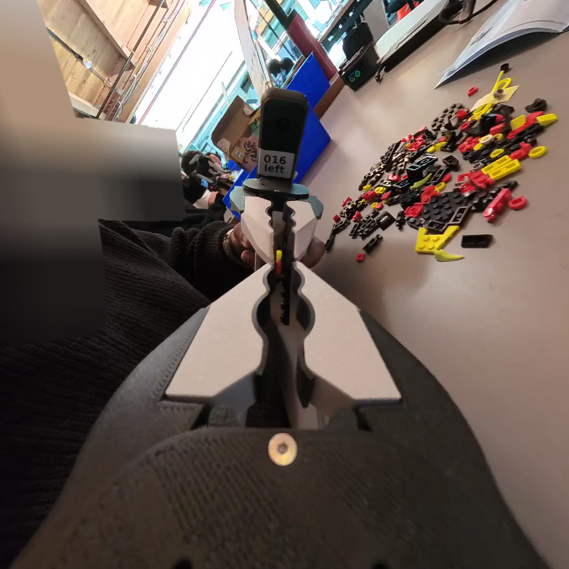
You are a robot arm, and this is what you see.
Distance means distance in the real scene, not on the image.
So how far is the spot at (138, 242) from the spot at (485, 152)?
That's roughly 42.2 cm.

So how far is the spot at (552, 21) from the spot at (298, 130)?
That's roughly 23.4 cm.

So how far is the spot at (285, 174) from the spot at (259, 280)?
That's roughly 20.7 cm.

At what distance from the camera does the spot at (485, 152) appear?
19.5 cm, roughly.

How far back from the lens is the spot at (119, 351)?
About 20.3 cm from the camera.

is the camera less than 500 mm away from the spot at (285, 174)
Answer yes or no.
yes

